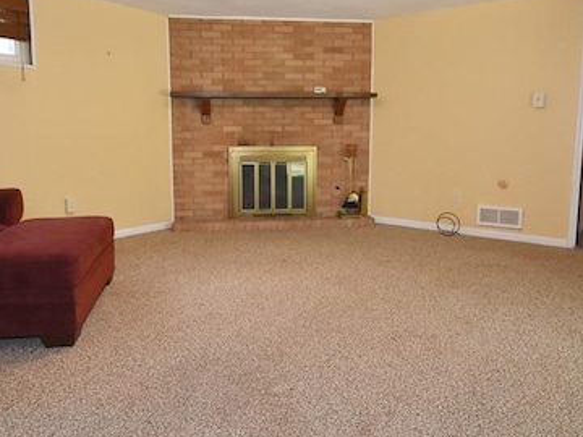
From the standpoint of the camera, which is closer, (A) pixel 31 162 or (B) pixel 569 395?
(B) pixel 569 395

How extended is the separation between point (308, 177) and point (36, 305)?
9.89 feet

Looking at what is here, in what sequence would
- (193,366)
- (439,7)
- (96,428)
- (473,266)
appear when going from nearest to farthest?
(96,428) < (193,366) < (473,266) < (439,7)

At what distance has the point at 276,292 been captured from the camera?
9.41 ft

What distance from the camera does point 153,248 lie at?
150 inches

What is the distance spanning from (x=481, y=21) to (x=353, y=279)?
104 inches

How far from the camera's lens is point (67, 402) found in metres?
1.74

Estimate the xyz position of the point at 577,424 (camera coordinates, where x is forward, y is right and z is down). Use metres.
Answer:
(1.68, 0.97, 0.69)

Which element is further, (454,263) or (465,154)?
(465,154)

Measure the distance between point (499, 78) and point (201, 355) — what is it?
11.4 ft

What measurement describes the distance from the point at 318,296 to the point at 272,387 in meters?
0.98

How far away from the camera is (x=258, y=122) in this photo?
4.52m

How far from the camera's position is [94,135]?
388 cm

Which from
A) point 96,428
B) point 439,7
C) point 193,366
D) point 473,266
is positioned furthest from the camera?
point 439,7

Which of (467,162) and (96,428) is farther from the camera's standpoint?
(467,162)

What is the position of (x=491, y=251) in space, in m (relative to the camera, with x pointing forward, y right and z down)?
(3.78, 1.60, 0.25)

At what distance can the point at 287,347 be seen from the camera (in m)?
2.18

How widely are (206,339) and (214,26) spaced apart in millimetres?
3196

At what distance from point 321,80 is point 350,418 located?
11.7 ft

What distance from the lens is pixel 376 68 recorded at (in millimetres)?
4594

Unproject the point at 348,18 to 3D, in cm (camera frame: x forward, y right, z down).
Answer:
(442, 57, -201)

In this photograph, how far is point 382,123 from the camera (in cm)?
467

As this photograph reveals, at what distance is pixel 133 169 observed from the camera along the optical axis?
421 centimetres
